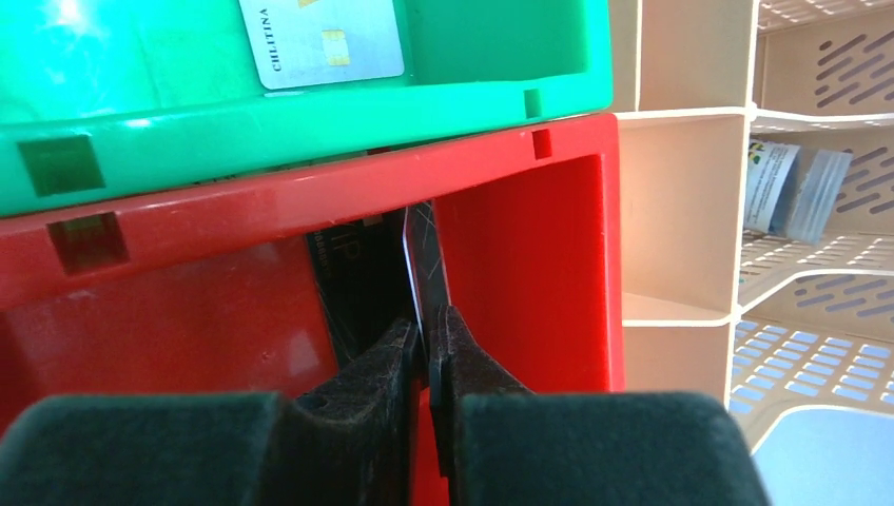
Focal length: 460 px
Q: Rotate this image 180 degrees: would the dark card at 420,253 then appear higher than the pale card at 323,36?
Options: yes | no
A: yes
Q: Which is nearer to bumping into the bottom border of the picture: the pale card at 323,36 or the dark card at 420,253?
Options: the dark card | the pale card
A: the dark card
